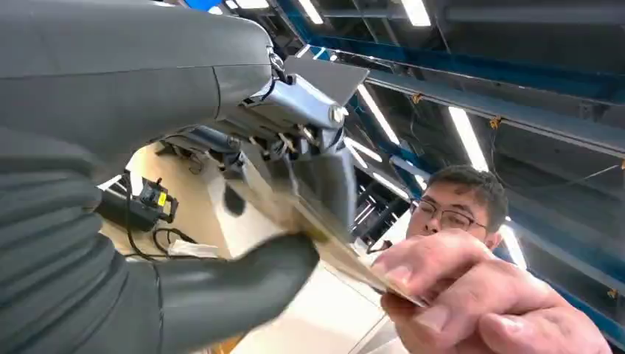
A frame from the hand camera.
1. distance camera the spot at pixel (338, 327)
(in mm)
About 473mm
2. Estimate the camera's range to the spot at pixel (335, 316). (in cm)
About 46.4cm
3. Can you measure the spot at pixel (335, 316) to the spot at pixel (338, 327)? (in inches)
About 0.9in
